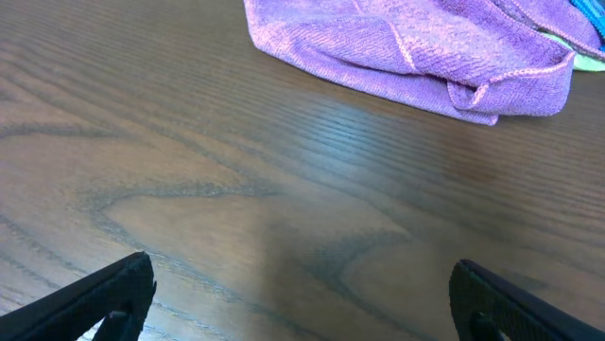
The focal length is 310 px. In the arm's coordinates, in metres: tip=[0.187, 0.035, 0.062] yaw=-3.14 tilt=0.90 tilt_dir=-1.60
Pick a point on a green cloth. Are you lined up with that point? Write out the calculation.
Green cloth: pixel (584, 62)
Spot straight below the gripper: (295, 299)
Error right in the picture ≈ 0.223 m
Error up in the picture ≈ 0.172 m
Picture right, in the arm's axes = (cos(yaw), sin(yaw)) = (cos(-3.14), sin(-3.14)) = (-1.000, -0.002)
Picture up, in the arm's axes = (-sin(yaw), cos(yaw)) = (0.002, -1.000)
Move = error right × picture right + error up × picture up = 0.223 × (-1.000, -0.002) + 0.172 × (0.002, -1.000) = (-0.223, -0.172) m
Target = tip + move = (0.187, 0.035) + (-0.223, -0.172) = (-0.036, -0.137) m
Length of the move = √((-0.223)² + (-0.172)²) = 0.282 m
Lined up (within 0.02 m)? 0.282 ≥ 0.02, so no
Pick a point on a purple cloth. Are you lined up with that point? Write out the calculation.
Purple cloth: pixel (452, 57)
Spot straight below the gripper: (295, 299)
Error right in the picture ≈ 0.095 m
Error up in the picture ≈ 0.137 m
Picture right, in the arm's axes = (cos(yaw), sin(yaw)) = (cos(-3.14), sin(-3.14)) = (-1.000, -0.002)
Picture up, in the arm's axes = (-sin(yaw), cos(yaw)) = (0.002, -1.000)
Move = error right × picture right + error up × picture up = 0.095 × (-1.000, -0.002) + 0.137 × (0.002, -1.000) = (-0.095, -0.137) m
Target = tip + move = (0.187, 0.035) + (-0.095, -0.137) = (0.092, -0.102) m
Length of the move = √((-0.095)² + (-0.137)²) = 0.167 m
Lined up (within 0.02 m)? 0.167 ≥ 0.02, so no
